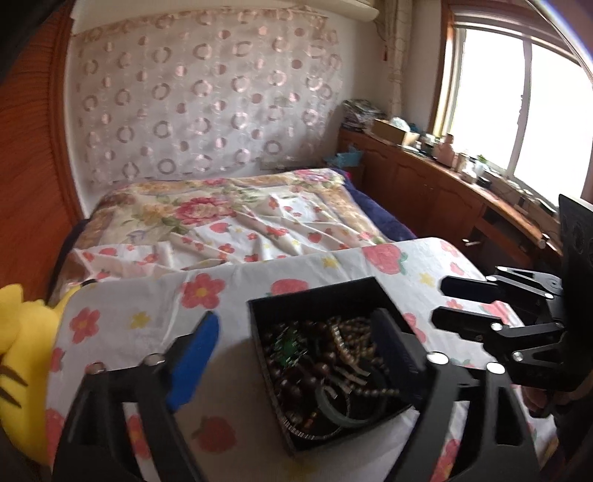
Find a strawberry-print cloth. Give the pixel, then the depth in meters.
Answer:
(156, 304), 0.226 meters

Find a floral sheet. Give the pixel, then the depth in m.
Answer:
(237, 219), 0.873 m

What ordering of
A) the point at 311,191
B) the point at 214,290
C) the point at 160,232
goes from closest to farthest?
1. the point at 214,290
2. the point at 160,232
3. the point at 311,191

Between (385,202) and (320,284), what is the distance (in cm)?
159.8

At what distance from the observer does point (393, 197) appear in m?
1.578

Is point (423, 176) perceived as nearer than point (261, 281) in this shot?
No

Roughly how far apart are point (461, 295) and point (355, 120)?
210.3 cm

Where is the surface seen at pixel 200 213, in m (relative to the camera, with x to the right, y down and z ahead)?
(-0.402, -0.162, 0.891)

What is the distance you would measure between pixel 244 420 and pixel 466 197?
4.693 feet

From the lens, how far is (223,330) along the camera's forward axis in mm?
217

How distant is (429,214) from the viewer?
51.38 inches

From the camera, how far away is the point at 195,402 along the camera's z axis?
152mm

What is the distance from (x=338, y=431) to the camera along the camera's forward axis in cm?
14.0

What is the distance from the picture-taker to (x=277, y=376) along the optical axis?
0.164 meters

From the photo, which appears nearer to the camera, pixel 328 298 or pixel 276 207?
pixel 328 298

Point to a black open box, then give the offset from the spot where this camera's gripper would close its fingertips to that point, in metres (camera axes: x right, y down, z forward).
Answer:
[322,293], offset (0.024, 0.002, 0.072)

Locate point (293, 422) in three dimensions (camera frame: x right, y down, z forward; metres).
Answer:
(-0.002, 0.133, 0.142)

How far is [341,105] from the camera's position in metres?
1.814

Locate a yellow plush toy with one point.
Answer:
(22,352)

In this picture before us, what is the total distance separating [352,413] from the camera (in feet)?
0.500

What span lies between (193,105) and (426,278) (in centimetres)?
187.0
